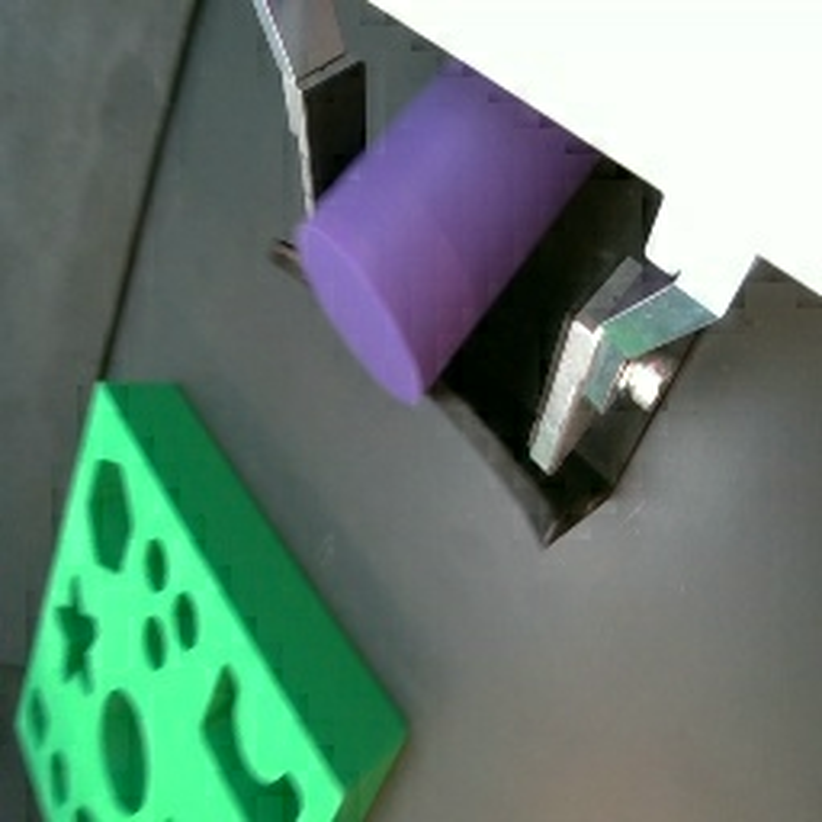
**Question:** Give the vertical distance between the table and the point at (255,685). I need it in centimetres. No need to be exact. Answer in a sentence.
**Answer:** Its height is 5 centimetres.

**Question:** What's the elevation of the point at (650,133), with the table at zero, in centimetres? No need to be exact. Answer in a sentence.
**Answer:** Its height is 12 centimetres.

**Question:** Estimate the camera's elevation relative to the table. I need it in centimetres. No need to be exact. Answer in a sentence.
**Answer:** The camera is at 20 centimetres.

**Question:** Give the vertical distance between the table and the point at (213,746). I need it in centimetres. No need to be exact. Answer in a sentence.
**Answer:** It's 5 centimetres up.

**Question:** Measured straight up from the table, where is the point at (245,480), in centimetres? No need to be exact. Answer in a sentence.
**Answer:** It's 0 centimetres up.

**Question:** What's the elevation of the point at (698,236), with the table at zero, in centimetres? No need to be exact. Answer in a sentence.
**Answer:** Its height is 10 centimetres.

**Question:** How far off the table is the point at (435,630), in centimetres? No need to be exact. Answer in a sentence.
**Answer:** Its height is 0 centimetres.

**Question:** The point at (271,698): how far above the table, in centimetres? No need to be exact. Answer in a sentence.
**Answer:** Its height is 5 centimetres.

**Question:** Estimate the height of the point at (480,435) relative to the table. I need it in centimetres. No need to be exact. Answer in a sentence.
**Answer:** Its height is 6 centimetres.

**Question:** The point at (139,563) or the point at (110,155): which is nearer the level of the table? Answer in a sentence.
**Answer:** It's the point at (110,155).

